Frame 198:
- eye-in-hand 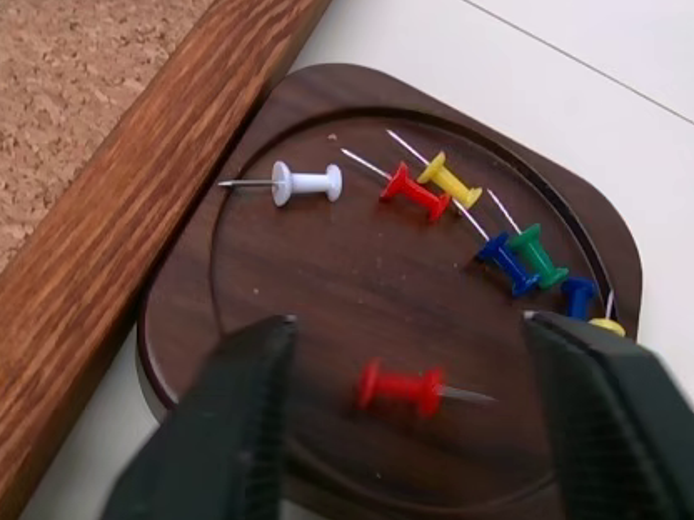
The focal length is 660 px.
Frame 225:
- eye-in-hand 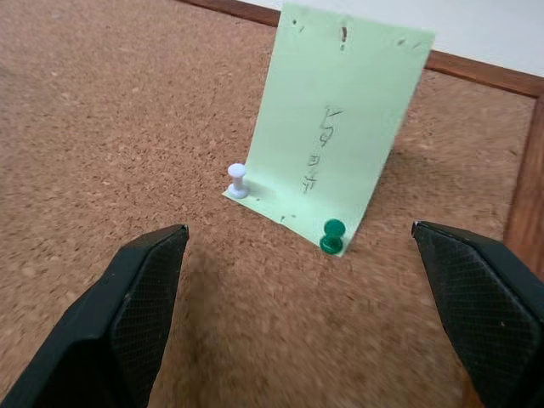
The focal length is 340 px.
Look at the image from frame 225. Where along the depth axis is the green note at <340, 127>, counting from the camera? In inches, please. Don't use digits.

Five inches

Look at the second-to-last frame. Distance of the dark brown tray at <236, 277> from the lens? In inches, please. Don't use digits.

Five inches

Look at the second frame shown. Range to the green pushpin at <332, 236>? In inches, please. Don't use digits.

Four inches

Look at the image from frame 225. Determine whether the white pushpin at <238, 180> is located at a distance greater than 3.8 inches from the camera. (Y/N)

Y

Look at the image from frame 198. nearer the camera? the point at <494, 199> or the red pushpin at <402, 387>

The red pushpin at <402, 387>

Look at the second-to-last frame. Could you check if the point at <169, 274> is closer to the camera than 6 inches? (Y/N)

Y

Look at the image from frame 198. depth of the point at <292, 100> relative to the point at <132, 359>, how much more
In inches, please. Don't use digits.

One inch

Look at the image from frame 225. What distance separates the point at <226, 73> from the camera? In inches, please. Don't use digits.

Seven inches

